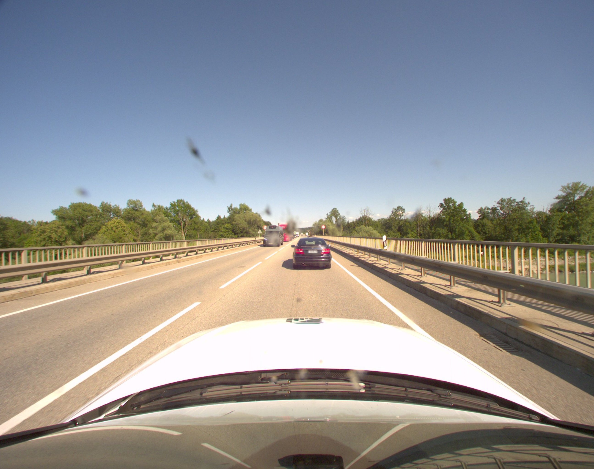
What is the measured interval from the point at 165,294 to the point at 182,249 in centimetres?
855

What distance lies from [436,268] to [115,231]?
9527 cm

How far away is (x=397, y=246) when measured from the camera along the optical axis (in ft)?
36.7

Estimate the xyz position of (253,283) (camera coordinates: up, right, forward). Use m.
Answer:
(-1.56, -1.50, 6.97)

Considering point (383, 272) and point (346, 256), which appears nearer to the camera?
point (383, 272)

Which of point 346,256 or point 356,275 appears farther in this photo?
point 346,256

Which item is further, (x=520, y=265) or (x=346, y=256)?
(x=346, y=256)

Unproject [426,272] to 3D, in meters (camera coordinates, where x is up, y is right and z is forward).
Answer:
(-1.27, 4.11, 7.28)

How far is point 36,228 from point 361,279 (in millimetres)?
105500

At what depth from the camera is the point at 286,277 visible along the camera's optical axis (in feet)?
26.0

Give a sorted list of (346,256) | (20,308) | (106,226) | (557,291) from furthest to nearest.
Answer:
(106,226) > (346,256) > (20,308) > (557,291)

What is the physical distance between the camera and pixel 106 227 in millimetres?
75012

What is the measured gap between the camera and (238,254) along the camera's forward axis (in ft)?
56.7

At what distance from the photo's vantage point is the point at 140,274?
8800mm

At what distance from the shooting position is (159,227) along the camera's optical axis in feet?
214

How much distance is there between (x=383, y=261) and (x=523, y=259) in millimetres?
5511

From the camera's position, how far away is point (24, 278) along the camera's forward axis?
695cm

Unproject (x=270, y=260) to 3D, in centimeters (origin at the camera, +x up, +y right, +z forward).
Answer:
(-159, -183, 1310)

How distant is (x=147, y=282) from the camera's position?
7.27 m

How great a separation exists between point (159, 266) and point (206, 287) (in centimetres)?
593

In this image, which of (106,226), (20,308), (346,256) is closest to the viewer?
(20,308)

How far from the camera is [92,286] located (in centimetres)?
679

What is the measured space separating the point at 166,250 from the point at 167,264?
0.87m
